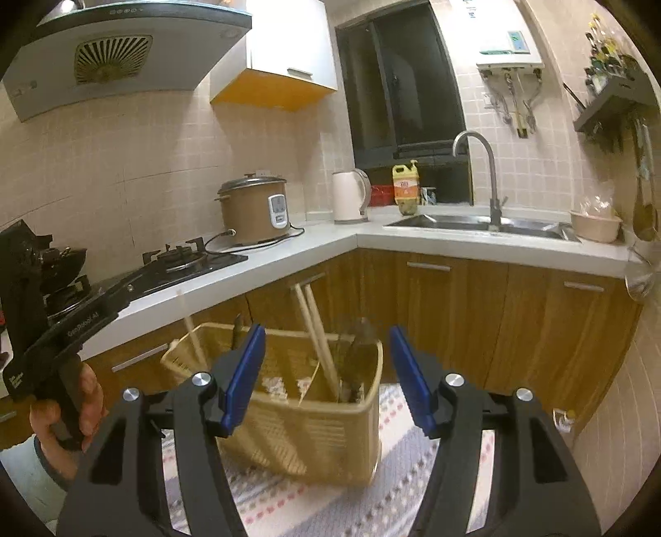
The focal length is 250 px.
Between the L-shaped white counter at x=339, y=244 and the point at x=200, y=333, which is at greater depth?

the L-shaped white counter at x=339, y=244

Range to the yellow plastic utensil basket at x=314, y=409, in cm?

approx. 13.4 cm

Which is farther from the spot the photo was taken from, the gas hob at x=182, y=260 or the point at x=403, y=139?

the point at x=403, y=139

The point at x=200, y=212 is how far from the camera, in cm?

approx. 100.9 cm

